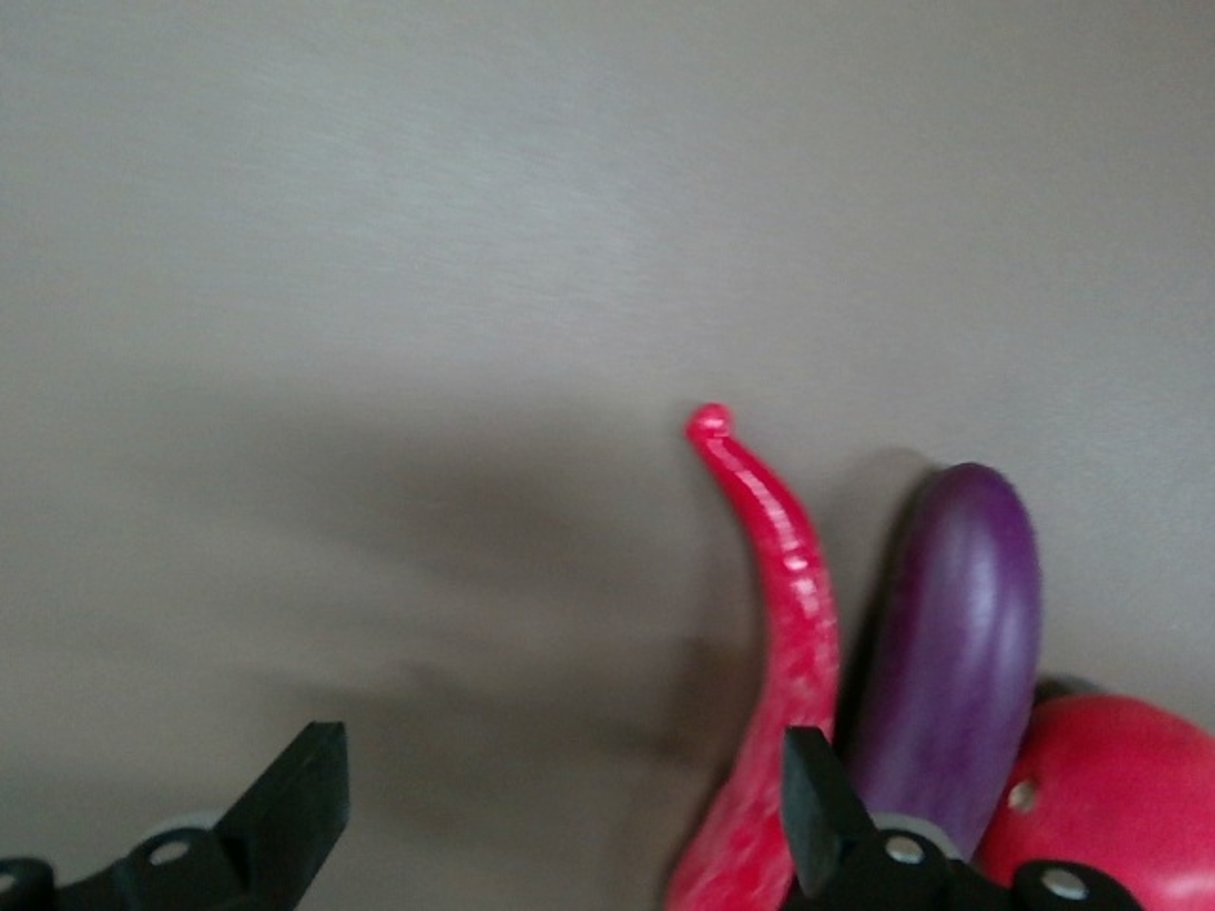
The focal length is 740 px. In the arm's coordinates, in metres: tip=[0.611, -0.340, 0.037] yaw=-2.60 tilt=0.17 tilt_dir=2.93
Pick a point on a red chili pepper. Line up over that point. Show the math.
Red chili pepper: pixel (735, 868)
Spot straight below the gripper: (556, 646)
Offset right in the image ≈ 0.047 m
Offset up in the image ≈ -0.059 m
Image right, in the arm's axes = (cos(yaw), sin(yaw)) = (cos(-2.60), sin(-2.60)) = (-0.857, -0.516)
Image up, in the arm's axes = (-sin(yaw), cos(yaw)) = (0.516, -0.857)
Move = offset right × image right + offset up × image up = 0.047 × (-0.857, -0.516) + (-0.059) × (0.516, -0.857) = (-0.071, 0.026) m
Goal = tip + move = (0.611, -0.340) + (-0.071, 0.026) = (0.540, -0.314) m
Length of the move = √((-0.071)² + 0.026²) = 0.076 m
Lined up already (within 0.02 m)? 0.076 ≥ 0.02, so no
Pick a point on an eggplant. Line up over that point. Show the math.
Eggplant: pixel (931, 754)
Spot straight below the gripper: (556, 646)
Offset right in the image ≈ 0.099 m
Offset up in the image ≈ -0.024 m
Image right, in the arm's axes = (cos(yaw), sin(yaw)) = (cos(-2.60), sin(-2.60)) = (-0.857, -0.516)
Image up, in the arm's axes = (-sin(yaw), cos(yaw)) = (0.516, -0.857)
Move = offset right × image right + offset up × image up = 0.099 × (-0.857, -0.516) + (-0.024) × (0.516, -0.857) = (-0.097, -0.031) m
Goal = tip + move = (0.611, -0.340) + (-0.097, -0.031) = (0.514, -0.371) m
Length of the move = √((-0.097)² + (-0.031)²) = 0.102 m
Lined up already (within 0.02 m)? 0.102 ≥ 0.02, so no
